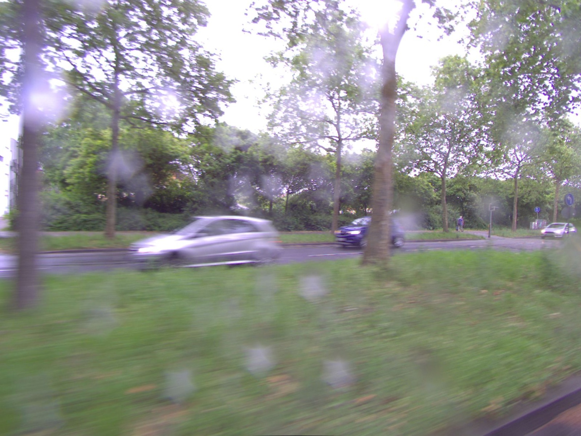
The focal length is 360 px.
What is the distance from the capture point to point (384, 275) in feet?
20.9

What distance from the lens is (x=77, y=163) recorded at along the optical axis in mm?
23186

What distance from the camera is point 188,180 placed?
34.8 meters

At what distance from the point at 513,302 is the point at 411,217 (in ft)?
107

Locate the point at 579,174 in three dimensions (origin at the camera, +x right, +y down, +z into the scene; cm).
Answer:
(3909, -568, 4742)

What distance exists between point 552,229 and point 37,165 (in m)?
39.4

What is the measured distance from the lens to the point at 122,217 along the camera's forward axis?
71.7ft

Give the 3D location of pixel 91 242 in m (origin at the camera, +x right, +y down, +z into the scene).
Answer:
(-8.49, 0.99, 15.48)

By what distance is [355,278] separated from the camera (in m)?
6.16

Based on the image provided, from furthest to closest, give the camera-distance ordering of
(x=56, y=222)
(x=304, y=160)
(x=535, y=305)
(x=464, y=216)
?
(x=464, y=216) → (x=304, y=160) → (x=56, y=222) → (x=535, y=305)

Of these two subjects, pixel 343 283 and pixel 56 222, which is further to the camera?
pixel 56 222

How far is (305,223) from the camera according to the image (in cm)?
2901

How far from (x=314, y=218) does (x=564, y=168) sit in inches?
1284

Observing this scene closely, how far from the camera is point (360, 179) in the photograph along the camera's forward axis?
110ft

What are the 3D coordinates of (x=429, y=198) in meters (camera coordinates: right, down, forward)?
(14.44, -1.91, 36.94)

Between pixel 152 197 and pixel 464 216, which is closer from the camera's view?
pixel 152 197

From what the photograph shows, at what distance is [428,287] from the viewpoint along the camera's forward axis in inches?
229

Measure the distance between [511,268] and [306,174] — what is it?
2433cm

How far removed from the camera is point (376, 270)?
253 inches

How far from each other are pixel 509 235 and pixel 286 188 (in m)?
21.0

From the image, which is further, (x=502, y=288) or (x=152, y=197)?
(x=152, y=197)

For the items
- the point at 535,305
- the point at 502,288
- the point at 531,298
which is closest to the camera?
the point at 535,305

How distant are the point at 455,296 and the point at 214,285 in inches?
146
